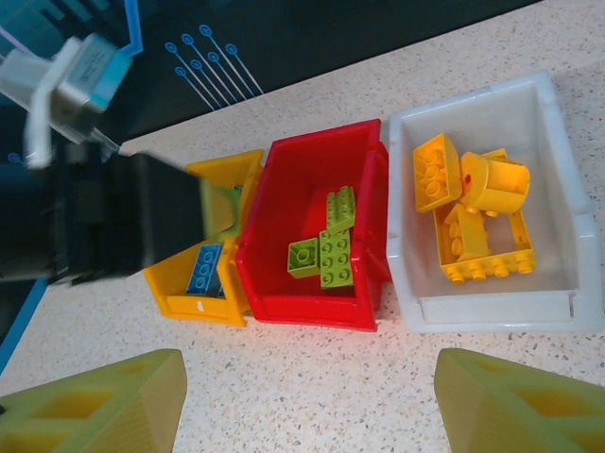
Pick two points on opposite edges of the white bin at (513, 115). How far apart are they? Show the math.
Physical span ≈ 18.3 cm
Edge pixels: (457, 97), (513, 330)
Span in the image = √((513 − 457)² + (330 − 97)²) = 240 px
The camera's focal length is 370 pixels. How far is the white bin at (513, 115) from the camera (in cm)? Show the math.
Distance from the camera = focal length × physical span / span in the image = 370 × 18.3 / 240 = 28.2 cm
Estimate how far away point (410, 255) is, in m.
0.271
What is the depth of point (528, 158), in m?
0.325
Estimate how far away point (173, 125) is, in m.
0.721
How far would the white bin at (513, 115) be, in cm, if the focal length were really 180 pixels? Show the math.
Distance from the camera = focal length × physical span / span in the image = 180 × 18.3 / 240 = 13.7 cm
